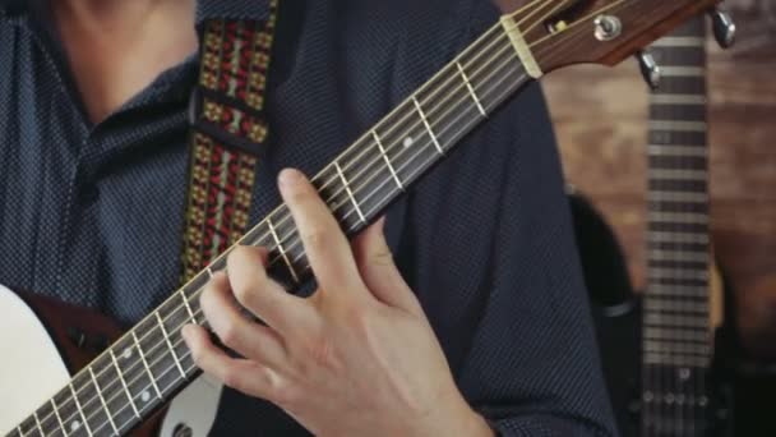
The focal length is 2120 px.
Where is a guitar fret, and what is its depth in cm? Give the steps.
Position in the image: (124, 383)
Endpoints: (109, 349), (138, 418)
Span in pixels = √((138 - 109)² + (418 - 349)²) = 75 px
Real span ≈ 5.0 cm
Depth = focal length · real span / span in pixels = 2120 · 5.0 / 75 = 141.3 cm
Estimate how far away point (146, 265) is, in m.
1.510
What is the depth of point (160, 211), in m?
1.517
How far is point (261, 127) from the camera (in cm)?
149.3
